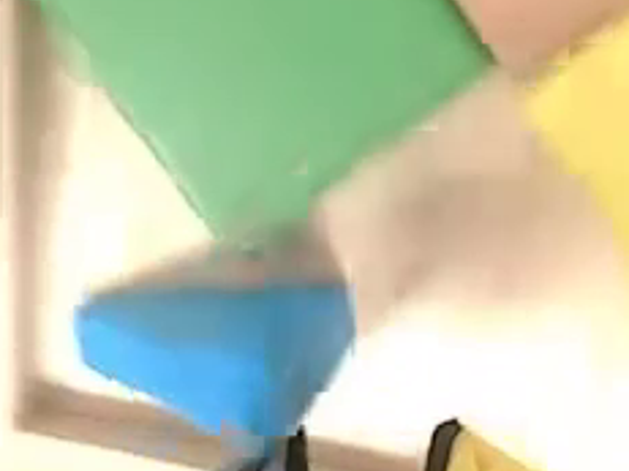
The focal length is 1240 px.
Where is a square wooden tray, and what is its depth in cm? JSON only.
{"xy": [42, 202], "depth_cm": 14.7}
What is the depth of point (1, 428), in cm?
15.4
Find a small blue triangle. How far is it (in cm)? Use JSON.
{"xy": [235, 358], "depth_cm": 13.0}
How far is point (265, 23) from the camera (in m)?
0.13
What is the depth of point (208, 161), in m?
0.14
